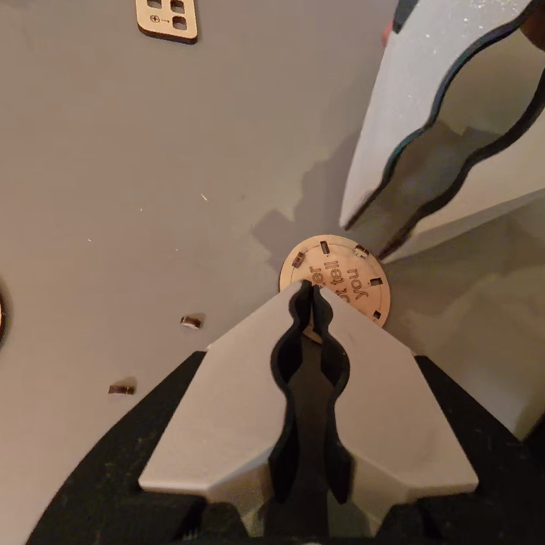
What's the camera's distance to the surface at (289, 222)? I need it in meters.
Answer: 0.168 meters
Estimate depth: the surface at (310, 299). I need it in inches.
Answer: 5.2 inches
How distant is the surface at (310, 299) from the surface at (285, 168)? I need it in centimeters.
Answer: 7.4 centimeters
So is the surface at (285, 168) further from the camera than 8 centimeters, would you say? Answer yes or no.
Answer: yes
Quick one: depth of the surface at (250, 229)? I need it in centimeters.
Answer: 16.2 centimeters
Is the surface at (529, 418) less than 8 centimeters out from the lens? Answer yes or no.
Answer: no
